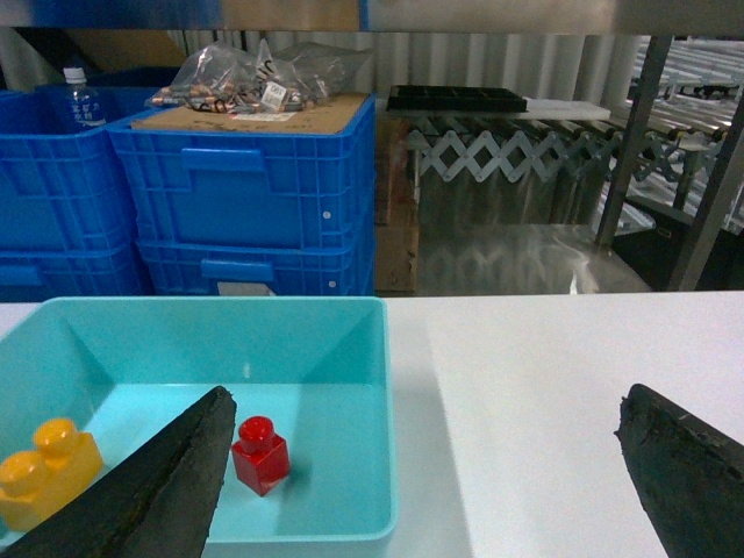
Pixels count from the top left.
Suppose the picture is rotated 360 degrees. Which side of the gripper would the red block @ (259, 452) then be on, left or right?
Left.
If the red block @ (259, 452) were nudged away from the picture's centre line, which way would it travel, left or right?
Left.
